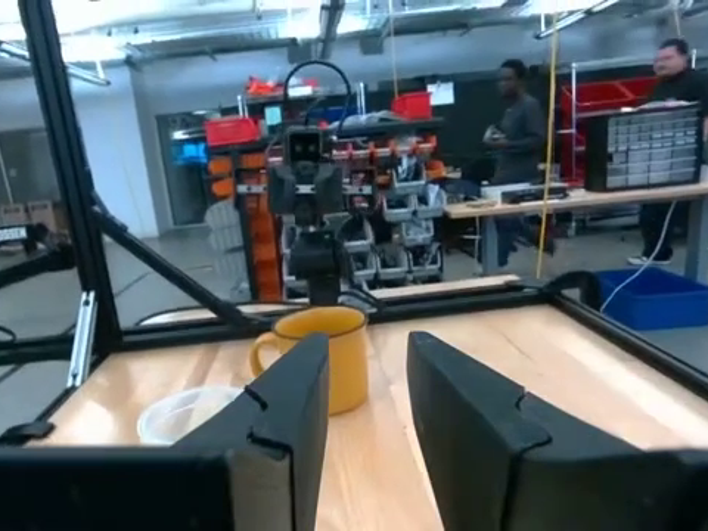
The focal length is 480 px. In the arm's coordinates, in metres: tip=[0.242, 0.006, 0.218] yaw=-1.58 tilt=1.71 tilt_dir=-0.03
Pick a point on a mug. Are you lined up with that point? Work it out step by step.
Mug: at (351, 384)
Where the gripper would land if lowered vertically: below the picture
Offset right in the picture ≈ 0.001 m
Offset up in the picture ≈ 0.377 m
Picture right, in the arm's axes = (cos(yaw), sin(yaw)) = (cos(-1.58), sin(-1.58)) = (-0.009, -1.000)
Picture up, in the arm's axes = (-sin(yaw), cos(yaw)) = (1.000, -0.009)
Move = offset right · picture right + offset up · picture up = 0.001 · (-0.009, -1.000) + 0.377 · (1.000, -0.009) = (0.377, -0.004) m
Goal = tip + move = (0.242, 0.006) + (0.377, -0.004) = (0.619, 0.002) m
Distance to move = √(0.377² + (-0.004)²) = 0.377 m
Lined up (within 0.02 m)? 0.377 ≥ 0.02, so no
